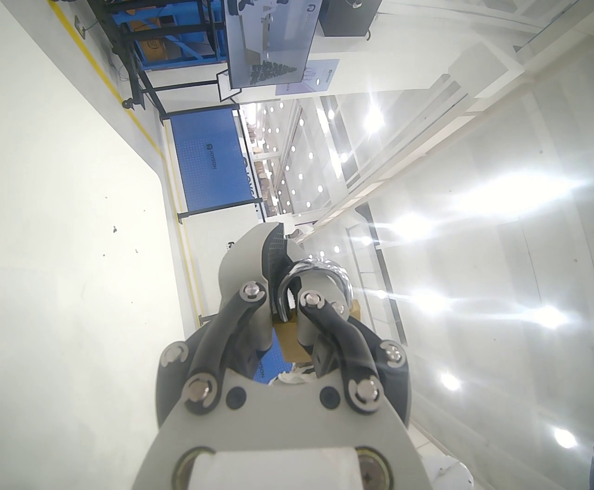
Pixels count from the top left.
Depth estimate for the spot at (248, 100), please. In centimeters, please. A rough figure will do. approximately 329 cm
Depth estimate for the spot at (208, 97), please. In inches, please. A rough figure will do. approximately 120 in
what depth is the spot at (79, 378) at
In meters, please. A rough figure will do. approximately 0.22 m
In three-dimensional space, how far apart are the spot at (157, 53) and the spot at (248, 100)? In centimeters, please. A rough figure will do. approximately 135 cm
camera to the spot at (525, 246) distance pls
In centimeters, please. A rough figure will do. approximately 357 cm
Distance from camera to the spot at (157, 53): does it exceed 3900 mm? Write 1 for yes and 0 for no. 0
